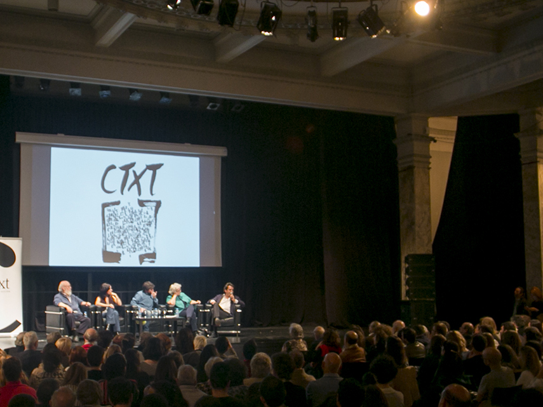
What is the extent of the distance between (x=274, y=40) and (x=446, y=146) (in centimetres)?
477

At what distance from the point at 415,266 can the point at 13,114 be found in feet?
22.5

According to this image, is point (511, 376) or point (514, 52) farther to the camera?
point (514, 52)

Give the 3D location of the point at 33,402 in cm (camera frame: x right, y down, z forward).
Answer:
(-117, 97, 332)

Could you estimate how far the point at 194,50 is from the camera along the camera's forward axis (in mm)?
9847

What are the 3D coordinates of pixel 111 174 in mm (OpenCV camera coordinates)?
(-2699, -491, 11635)

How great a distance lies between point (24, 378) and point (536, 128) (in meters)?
9.55

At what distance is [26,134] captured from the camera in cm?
1098

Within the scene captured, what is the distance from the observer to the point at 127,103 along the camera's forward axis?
12200 millimetres

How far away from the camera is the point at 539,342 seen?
5.62m

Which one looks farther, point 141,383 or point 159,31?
point 159,31

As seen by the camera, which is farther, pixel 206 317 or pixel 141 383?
pixel 206 317

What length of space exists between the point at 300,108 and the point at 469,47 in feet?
13.2

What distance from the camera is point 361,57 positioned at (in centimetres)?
999

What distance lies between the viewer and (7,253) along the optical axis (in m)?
10.3

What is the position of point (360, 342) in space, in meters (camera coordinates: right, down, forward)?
(0.78, 1.25, 6.31)

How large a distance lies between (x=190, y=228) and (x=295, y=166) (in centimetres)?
257

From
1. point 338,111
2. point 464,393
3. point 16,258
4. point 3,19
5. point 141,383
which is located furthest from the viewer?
point 338,111

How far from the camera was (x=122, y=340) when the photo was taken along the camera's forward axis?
5.80 metres

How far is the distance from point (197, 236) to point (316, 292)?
2.74 meters

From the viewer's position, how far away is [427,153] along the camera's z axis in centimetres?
1184

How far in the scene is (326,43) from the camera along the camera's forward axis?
10.3 m

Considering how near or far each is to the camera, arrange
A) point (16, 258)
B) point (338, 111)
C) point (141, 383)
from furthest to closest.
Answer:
point (338, 111) > point (16, 258) > point (141, 383)
